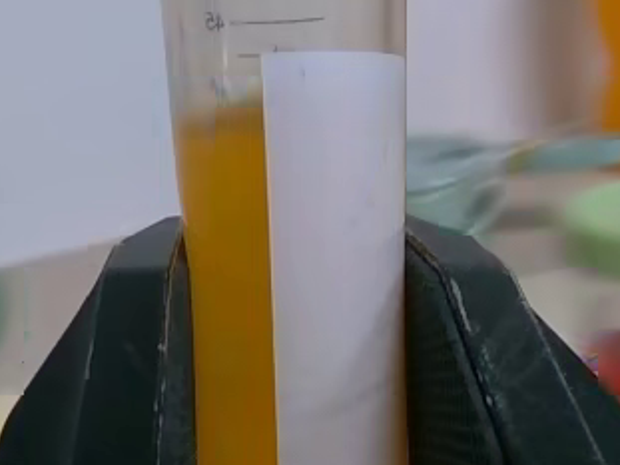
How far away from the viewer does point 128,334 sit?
7.2 centimetres

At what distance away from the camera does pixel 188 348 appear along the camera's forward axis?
0.084m

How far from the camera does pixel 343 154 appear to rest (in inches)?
3.09

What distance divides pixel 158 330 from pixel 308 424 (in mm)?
19

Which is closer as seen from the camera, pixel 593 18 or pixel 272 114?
pixel 272 114

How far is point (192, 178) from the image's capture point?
3.29 inches

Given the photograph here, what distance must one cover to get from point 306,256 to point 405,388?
1.9cm

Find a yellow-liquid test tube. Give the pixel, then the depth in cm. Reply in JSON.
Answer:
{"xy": [278, 292], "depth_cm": 8.0}

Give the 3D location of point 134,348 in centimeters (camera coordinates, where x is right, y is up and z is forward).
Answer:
(-1.5, -1.0, 7.0)

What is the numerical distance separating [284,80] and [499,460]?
38 millimetres

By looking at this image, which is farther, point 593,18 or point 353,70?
point 593,18

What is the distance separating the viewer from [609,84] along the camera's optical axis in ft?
1.864

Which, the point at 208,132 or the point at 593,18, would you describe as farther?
the point at 593,18

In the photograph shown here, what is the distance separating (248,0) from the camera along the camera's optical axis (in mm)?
77

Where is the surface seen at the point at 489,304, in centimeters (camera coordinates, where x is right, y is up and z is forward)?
(1.6, -0.6, 7.6)

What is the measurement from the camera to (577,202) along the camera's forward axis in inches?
7.52

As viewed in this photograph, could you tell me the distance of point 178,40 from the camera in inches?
3.24
